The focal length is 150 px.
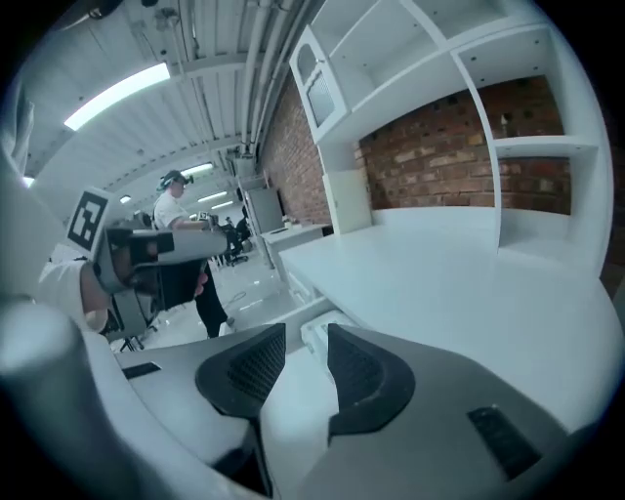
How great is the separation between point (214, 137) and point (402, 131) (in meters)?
3.18

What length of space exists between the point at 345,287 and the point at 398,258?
0.18 metres

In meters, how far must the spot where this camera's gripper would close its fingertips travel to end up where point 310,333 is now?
0.22

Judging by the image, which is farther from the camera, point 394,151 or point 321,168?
point 321,168

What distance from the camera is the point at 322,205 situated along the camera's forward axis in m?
1.45

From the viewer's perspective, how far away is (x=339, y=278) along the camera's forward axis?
346 mm

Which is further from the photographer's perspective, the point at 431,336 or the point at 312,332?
the point at 312,332

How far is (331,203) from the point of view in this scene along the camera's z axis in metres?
0.74

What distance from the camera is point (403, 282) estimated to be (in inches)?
10.11

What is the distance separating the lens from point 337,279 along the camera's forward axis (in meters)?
0.35

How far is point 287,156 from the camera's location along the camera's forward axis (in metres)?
1.73

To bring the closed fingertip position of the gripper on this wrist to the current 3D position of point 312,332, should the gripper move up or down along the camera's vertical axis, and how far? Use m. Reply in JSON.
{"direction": "down", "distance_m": 0.120}

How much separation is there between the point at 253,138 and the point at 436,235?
289.9 centimetres

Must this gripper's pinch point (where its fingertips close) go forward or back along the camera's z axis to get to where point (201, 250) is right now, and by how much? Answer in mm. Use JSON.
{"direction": "forward", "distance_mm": 25}

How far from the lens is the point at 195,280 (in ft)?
0.46

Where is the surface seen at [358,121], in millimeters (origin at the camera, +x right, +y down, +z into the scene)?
(204, -561, 503)

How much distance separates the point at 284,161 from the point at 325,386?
225.7cm

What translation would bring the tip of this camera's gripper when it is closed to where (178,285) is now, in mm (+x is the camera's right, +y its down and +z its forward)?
(-144, -14, 25)

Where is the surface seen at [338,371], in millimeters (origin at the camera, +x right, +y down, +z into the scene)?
(19, 85, 87)

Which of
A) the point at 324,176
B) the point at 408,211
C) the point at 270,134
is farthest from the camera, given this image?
the point at 270,134

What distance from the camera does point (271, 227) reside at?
8.348ft

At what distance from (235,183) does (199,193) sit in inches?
45.54

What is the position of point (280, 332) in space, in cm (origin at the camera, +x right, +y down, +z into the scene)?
(-2.3, 6.0, 10.0)

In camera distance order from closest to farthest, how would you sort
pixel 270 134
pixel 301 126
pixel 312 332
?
pixel 312 332
pixel 301 126
pixel 270 134

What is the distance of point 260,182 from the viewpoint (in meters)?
2.85

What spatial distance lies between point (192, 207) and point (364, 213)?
16.374ft

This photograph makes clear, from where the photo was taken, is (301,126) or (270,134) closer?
(301,126)
